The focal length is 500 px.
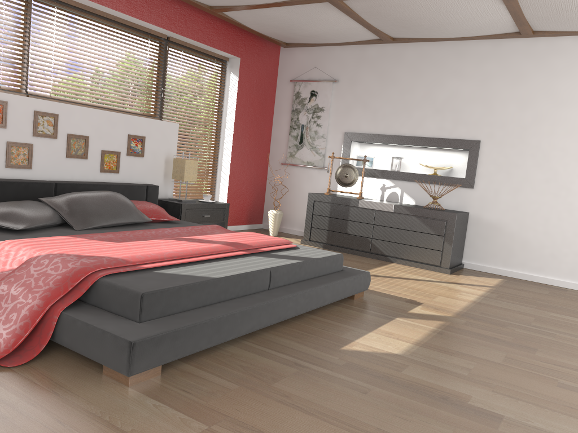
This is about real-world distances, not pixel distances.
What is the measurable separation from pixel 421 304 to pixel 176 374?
213 centimetres

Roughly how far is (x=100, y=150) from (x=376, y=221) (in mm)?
2837

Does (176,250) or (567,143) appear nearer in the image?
(176,250)

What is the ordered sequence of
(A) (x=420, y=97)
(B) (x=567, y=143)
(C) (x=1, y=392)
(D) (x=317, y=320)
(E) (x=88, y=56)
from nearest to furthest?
(C) (x=1, y=392) → (D) (x=317, y=320) → (E) (x=88, y=56) → (B) (x=567, y=143) → (A) (x=420, y=97)

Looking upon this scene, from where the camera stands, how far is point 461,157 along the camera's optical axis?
564cm

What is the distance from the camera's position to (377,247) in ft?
17.5

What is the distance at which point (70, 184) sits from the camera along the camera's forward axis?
159 inches

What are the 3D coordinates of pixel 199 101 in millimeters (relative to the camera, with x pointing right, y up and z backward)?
(-1034, 1334, -5786)

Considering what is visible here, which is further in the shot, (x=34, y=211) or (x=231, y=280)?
(x=34, y=211)

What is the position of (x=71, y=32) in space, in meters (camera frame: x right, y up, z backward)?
(-1.92, 1.63, -4.42)

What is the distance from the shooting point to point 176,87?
5.44 m

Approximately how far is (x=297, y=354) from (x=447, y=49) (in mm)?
4271

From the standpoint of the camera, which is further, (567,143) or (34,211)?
(567,143)

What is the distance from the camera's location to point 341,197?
18.4 feet

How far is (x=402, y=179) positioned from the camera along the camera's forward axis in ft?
18.8

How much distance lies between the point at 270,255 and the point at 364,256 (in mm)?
2395

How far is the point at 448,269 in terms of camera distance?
4.93 meters

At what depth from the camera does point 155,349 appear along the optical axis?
1948 mm

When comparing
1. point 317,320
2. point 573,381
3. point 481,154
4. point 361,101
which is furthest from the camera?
point 361,101

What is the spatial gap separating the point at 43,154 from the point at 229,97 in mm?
2605

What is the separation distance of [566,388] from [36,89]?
4282 millimetres

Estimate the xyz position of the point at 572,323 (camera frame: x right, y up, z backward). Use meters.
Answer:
(2.00, -0.76, -3.54)

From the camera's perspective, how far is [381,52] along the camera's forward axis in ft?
19.2
